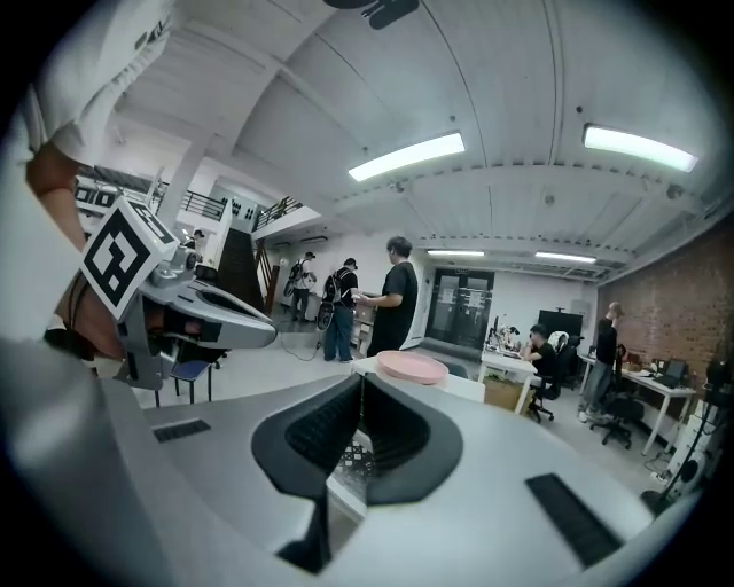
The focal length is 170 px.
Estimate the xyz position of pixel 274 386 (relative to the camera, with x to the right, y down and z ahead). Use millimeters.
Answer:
(-1020, 1057, 1661)

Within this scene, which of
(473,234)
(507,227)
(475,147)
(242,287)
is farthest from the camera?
(242,287)

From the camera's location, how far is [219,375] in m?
1.48

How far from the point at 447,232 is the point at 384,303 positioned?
9.337 feet

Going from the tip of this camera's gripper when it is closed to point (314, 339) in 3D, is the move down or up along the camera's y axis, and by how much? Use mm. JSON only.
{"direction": "down", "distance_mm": 904}

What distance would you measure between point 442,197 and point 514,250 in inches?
76.65

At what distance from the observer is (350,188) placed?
2.62 m

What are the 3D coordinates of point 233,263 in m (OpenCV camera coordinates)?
(-4.302, -0.925, 4.790)

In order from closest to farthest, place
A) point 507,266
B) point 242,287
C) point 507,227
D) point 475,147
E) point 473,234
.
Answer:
point 475,147 → point 507,227 → point 473,234 → point 507,266 → point 242,287

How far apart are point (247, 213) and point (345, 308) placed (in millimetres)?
8651

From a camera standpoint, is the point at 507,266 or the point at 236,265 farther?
the point at 236,265

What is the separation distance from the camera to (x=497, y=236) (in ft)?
9.57

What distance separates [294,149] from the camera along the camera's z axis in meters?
1.84

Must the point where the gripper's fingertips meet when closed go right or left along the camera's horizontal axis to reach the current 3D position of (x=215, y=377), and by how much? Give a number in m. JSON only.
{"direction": "left", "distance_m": 1.621}

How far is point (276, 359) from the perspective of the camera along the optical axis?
2324 millimetres

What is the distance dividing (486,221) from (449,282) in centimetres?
266.5

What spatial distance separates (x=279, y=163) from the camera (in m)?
2.12

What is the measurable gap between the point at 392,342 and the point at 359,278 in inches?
105.32

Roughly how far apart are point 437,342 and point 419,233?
324.4cm

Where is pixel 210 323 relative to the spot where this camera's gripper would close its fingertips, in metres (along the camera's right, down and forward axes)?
(-0.132, -0.024, 0.016)

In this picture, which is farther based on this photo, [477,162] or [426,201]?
[426,201]

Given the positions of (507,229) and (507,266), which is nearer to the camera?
(507,229)

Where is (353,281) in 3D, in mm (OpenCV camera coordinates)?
(-199, -158, 2666)

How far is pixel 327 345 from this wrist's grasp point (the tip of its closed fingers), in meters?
2.81

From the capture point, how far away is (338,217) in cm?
334.0

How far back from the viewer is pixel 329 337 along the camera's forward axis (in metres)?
2.70

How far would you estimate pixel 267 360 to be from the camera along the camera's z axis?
86.46 inches
